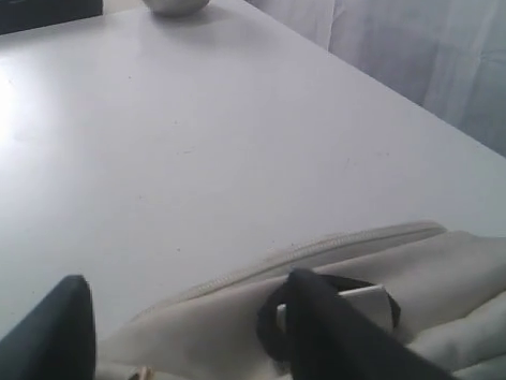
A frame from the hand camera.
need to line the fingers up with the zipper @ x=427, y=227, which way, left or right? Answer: Right.
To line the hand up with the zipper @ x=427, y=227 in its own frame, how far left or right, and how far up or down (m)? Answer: 0.110 metres right, 0.031 metres down.
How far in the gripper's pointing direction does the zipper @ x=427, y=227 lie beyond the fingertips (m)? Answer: 0.111 metres.
